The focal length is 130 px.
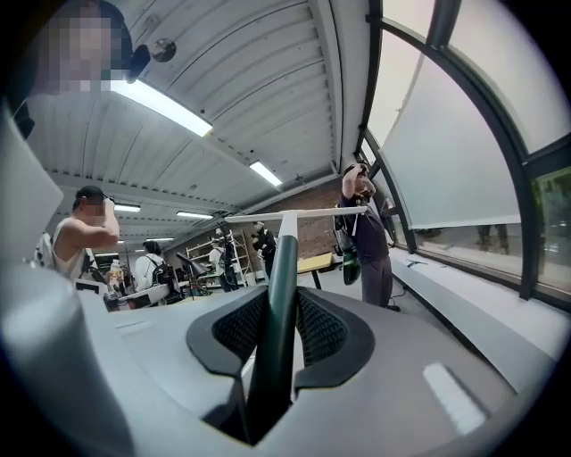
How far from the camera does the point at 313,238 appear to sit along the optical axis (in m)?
3.86

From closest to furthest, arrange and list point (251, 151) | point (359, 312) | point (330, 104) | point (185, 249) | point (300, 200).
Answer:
point (359, 312), point (330, 104), point (251, 151), point (300, 200), point (185, 249)

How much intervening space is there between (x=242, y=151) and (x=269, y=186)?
1.54 meters

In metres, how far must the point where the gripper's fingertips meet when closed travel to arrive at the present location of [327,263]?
1.67

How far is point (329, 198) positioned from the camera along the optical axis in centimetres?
373.9

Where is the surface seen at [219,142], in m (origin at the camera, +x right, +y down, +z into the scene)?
(-1.011, -1.230, 1.731)

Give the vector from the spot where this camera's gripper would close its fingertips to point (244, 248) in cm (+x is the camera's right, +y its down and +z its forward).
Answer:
(-141.0, 75.5, 426.5)

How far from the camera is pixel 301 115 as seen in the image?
1730 millimetres

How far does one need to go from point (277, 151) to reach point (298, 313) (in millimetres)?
2789

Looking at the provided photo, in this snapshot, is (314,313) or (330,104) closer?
(314,313)

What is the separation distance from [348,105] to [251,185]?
268.6 cm

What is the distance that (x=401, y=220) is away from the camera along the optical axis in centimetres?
161.0

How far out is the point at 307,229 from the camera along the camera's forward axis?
3922 millimetres

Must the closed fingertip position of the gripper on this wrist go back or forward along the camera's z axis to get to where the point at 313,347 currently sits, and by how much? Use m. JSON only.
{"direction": "back", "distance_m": 0.034}

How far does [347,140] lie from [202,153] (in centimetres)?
254.0

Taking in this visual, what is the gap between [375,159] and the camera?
2055 millimetres

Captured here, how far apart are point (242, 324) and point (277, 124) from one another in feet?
7.74

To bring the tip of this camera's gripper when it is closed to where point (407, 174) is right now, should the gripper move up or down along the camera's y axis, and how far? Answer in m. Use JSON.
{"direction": "up", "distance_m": 0.652}

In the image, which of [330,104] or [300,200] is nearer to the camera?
[330,104]

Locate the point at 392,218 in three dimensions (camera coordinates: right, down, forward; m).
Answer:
(1.914, -0.111, 2.099)

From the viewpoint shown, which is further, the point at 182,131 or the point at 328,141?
the point at 328,141

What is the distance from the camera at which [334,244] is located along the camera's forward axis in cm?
368.2

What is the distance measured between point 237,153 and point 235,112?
80.4 centimetres

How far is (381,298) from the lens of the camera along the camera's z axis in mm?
947

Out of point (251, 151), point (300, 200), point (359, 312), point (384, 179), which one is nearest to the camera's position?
point (359, 312)

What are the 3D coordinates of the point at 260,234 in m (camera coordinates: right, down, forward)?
(-0.506, 0.190, 2.557)

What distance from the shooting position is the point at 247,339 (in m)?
0.07
